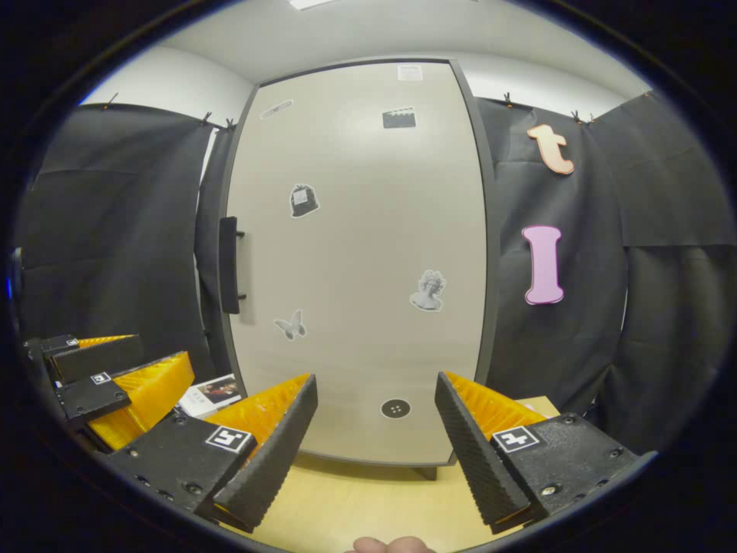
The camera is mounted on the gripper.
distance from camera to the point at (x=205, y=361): 971 mm
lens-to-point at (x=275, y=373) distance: 350 mm
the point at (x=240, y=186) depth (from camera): 345 mm
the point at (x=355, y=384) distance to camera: 316 mm
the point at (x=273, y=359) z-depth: 347 mm
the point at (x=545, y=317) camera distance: 769 mm
